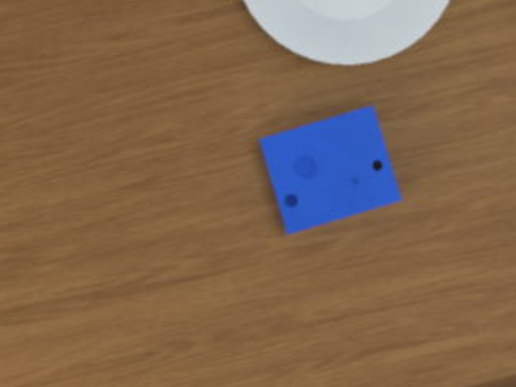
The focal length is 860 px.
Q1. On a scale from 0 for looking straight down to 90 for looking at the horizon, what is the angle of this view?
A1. 5°

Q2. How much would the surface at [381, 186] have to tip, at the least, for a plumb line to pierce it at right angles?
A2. 0°

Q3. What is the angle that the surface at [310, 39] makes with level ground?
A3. 16°

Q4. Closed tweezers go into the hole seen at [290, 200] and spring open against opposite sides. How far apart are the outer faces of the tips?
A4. 1.5 centimeters

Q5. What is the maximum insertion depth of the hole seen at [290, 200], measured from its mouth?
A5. 1.7 centimeters

